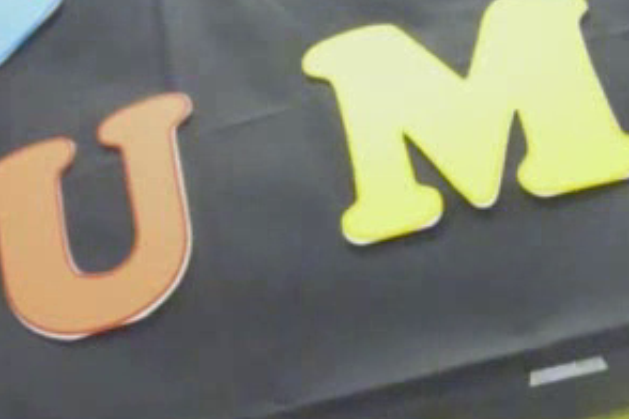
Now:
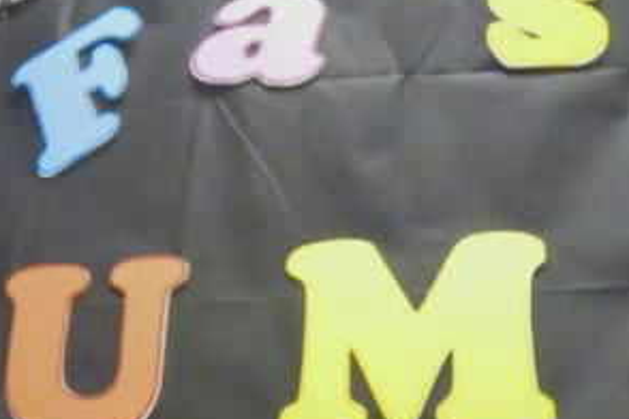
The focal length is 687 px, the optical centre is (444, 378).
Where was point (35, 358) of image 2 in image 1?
[33, 251]
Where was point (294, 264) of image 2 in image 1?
[310, 63]
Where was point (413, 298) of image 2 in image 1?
[457, 67]
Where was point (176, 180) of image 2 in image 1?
[148, 22]
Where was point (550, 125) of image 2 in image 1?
out of view
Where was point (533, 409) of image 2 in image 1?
[623, 151]
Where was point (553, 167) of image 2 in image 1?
out of view
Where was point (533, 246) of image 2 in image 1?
out of view
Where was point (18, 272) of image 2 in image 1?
out of view
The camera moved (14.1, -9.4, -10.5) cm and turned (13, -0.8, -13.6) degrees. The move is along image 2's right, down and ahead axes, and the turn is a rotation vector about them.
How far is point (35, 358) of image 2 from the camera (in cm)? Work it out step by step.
Match in image 1: (33, 251)
Lens distortion: too large to triangulate
Depth ≈ 91.1 cm
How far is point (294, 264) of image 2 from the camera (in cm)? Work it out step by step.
Match in image 1: (310, 63)
Lens distortion: too large to triangulate
Depth ≈ 90.9 cm
